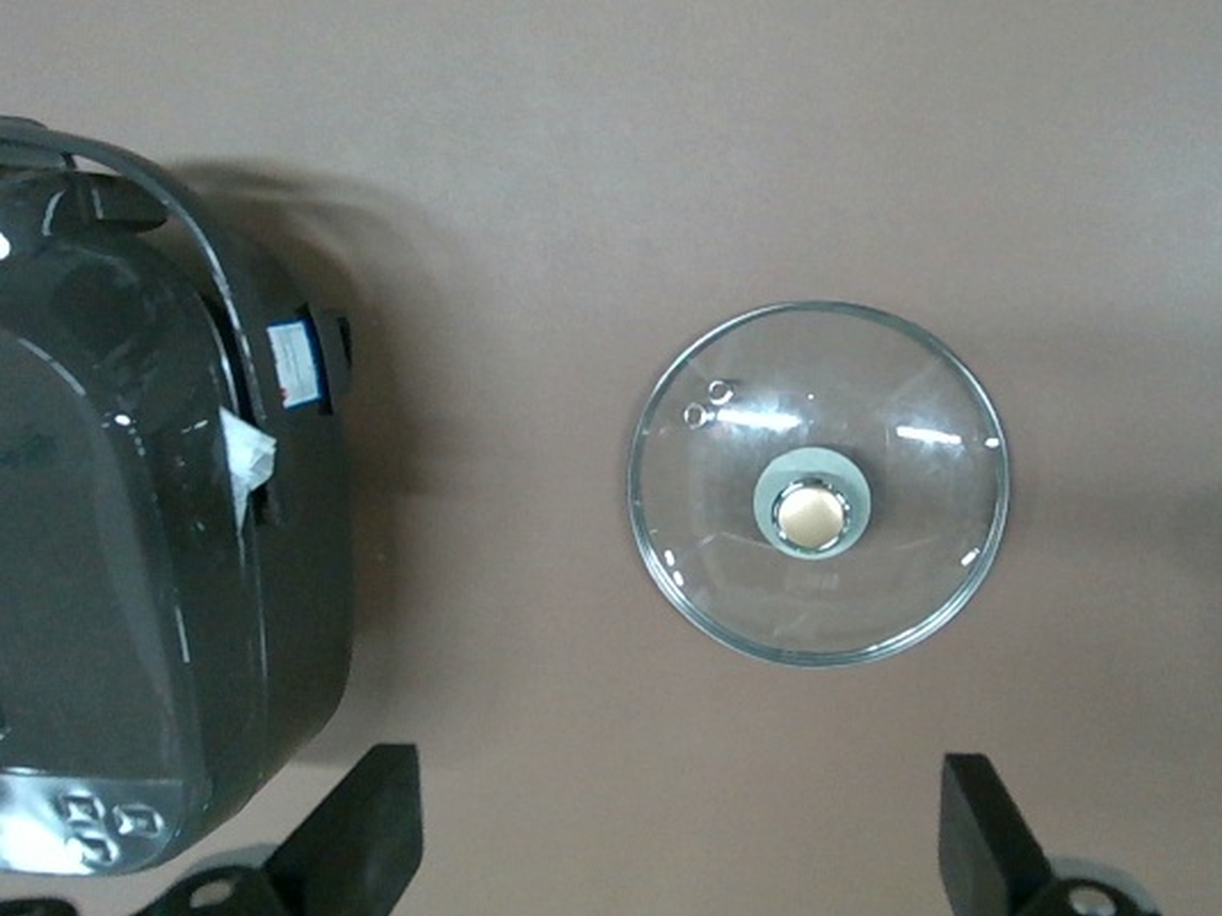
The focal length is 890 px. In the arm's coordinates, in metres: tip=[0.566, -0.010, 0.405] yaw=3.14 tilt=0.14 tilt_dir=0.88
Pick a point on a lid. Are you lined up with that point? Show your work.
Lid: pixel (818, 462)
Where the gripper would land: (779, 439)
Error right in the image: about 0.025 m
Error up in the image: about -0.008 m
Image right, in the arm's axes = (cos(yaw), sin(yaw)) = (cos(3.14), sin(3.14)) = (-1.000, 0.002)
Image up, in the arm's axes = (-sin(yaw), cos(yaw)) = (-0.002, -1.000)
Move = error right * image right + error up * image up = 0.025 * (-1.000, 0.002) + (-0.008) * (-0.002, -1.000) = (-0.025, 0.008) m
Goal = tip + move = (0.566, -0.010) + (-0.025, 0.008) = (0.541, -0.002) m
Length of the move = sqrt((-0.025)^2 + 0.008^2) = 0.026 m
Lined up (within 0.02 m)? 0.026 >= 0.02, so no
